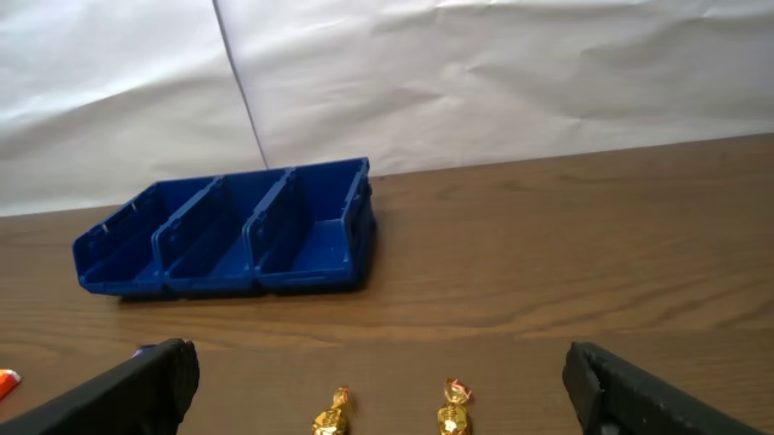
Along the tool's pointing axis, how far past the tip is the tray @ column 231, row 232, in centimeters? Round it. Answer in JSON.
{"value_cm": 36}

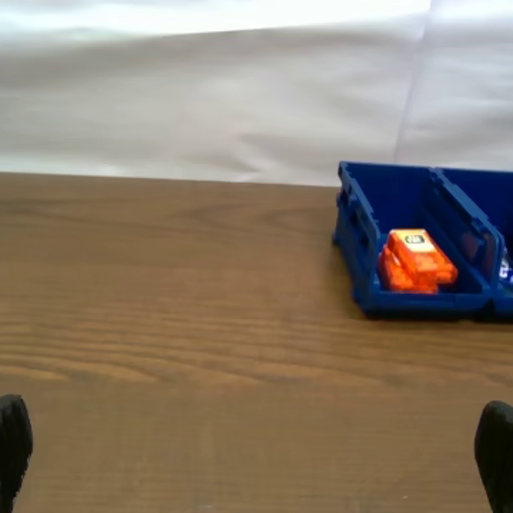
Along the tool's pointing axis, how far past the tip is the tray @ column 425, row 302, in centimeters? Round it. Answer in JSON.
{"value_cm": 25}

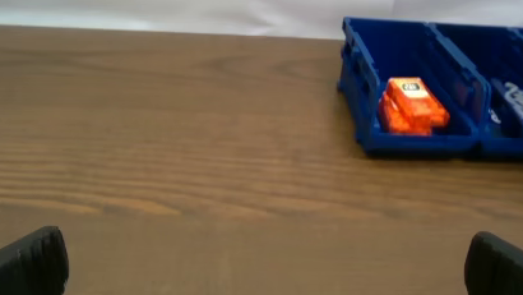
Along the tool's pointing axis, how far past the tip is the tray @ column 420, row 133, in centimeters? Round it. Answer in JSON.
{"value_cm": 27}

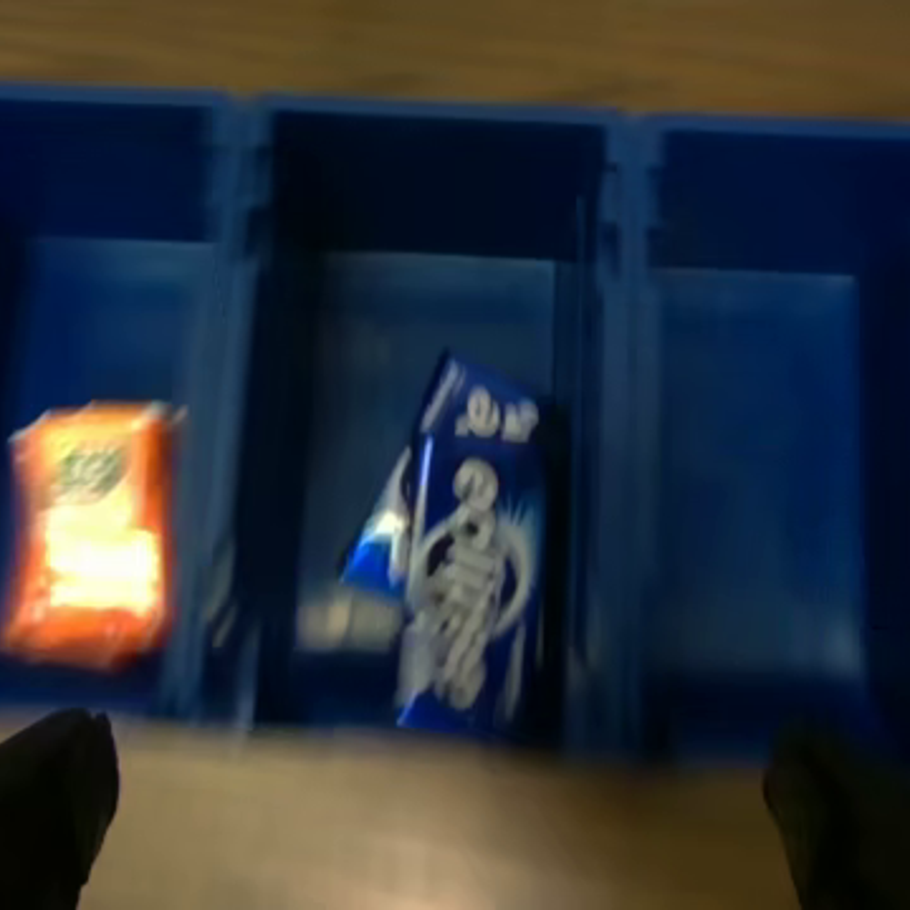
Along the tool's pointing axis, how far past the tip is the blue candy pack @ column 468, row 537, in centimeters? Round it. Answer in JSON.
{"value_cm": 13}

